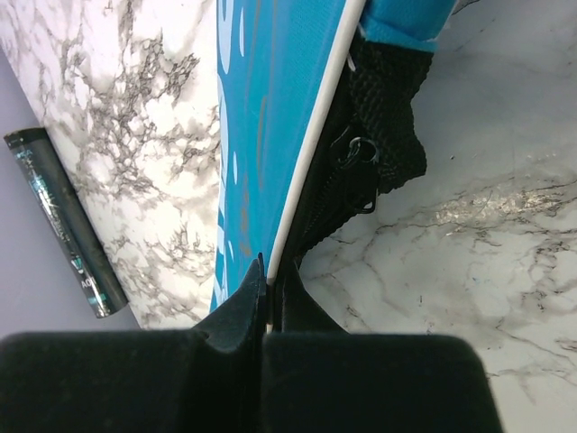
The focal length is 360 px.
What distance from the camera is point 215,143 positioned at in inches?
13.66

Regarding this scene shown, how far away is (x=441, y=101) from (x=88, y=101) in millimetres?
495

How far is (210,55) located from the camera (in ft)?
0.997

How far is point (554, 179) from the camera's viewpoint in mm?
176

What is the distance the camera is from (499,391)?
0.242 metres

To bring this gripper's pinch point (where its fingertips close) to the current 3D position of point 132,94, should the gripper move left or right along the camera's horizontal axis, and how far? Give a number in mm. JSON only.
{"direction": "left", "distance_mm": 182}

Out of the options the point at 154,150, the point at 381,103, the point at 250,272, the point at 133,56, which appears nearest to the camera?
the point at 381,103

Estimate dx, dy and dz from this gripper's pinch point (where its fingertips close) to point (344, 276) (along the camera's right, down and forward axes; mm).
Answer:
(52, 30, 151)

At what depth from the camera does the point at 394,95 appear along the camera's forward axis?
0.095m

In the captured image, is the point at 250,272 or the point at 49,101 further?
the point at 49,101

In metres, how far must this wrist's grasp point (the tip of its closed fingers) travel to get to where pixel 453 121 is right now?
0.131

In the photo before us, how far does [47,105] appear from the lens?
0.623 meters

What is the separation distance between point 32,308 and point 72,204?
218 millimetres

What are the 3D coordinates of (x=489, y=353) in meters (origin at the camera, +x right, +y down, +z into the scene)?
(0.135, 0.091, 0.237)

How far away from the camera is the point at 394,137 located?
101mm

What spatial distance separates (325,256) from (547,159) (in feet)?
0.579

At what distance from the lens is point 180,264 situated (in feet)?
1.672

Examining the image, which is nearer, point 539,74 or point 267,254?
point 267,254

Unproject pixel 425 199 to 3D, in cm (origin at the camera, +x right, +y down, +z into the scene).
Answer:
(8.6, -1.2, 22.6)

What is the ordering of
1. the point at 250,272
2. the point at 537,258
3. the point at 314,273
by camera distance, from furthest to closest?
the point at 314,273 > the point at 537,258 > the point at 250,272

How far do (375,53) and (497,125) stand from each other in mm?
129

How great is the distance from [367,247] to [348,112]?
0.185 meters

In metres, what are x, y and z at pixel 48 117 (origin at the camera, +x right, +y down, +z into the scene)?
(-0.449, -0.186, 0.647)

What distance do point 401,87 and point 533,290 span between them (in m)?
0.174

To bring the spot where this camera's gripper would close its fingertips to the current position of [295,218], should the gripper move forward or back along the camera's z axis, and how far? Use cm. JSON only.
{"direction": "back", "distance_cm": 3.4}

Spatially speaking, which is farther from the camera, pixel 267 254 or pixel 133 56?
pixel 133 56

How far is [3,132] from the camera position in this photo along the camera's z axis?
681 millimetres
